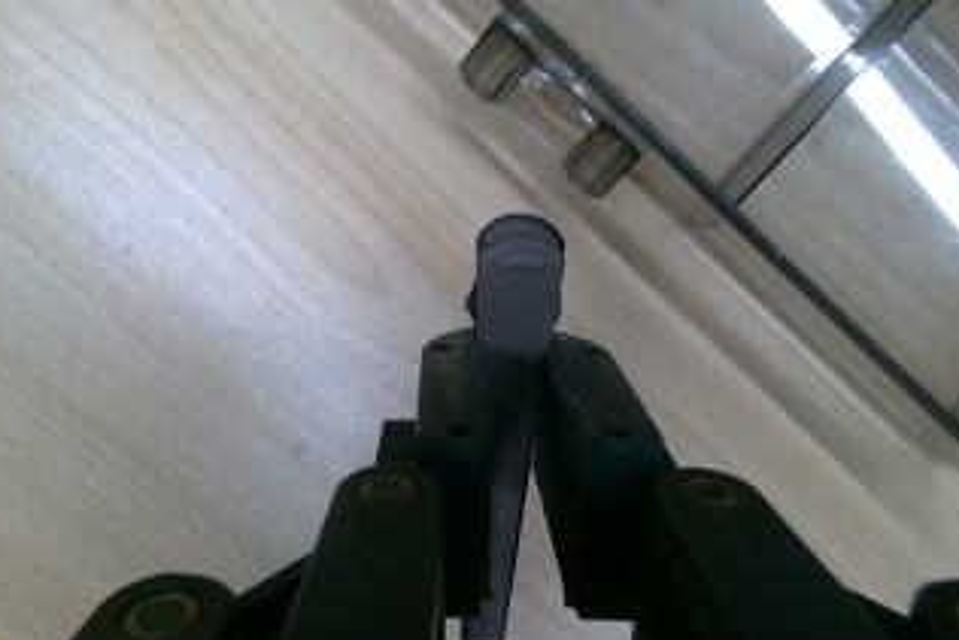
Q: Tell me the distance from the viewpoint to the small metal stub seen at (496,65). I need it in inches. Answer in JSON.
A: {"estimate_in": 4}
